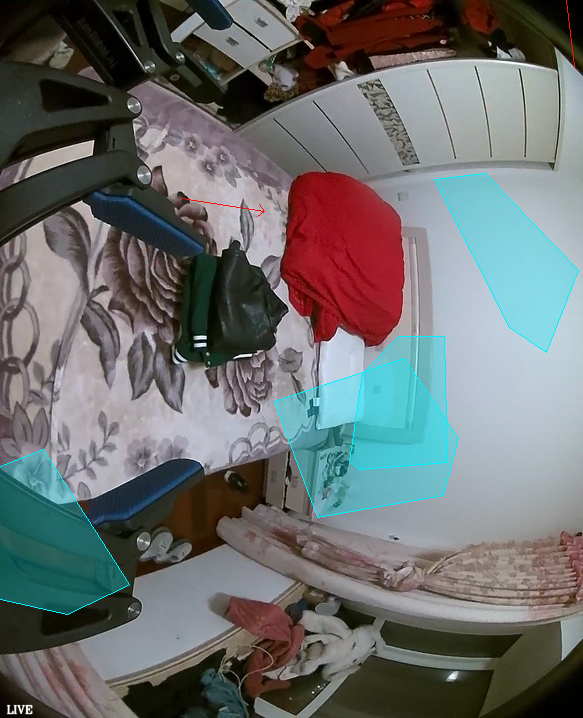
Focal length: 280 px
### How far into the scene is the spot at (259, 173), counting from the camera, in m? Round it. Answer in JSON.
{"estimate_m": 1.2}

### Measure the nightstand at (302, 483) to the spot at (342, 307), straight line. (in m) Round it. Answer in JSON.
{"estimate_m": 1.1}

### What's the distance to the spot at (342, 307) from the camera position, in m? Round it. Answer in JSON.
{"estimate_m": 1.4}

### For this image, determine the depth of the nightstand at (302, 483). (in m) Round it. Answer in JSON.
{"estimate_m": 1.6}

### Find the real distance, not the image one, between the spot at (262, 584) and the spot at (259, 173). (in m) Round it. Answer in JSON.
{"estimate_m": 2.2}

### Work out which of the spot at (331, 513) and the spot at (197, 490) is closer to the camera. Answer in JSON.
{"estimate": "spot at (197, 490)"}

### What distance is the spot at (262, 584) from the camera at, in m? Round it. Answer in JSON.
{"estimate_m": 1.1}

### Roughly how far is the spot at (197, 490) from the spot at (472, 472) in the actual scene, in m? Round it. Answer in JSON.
{"estimate_m": 1.7}

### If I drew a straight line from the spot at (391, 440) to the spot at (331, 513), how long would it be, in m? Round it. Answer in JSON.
{"estimate_m": 0.7}

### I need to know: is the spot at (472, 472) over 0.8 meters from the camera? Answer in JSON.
{"estimate": true}

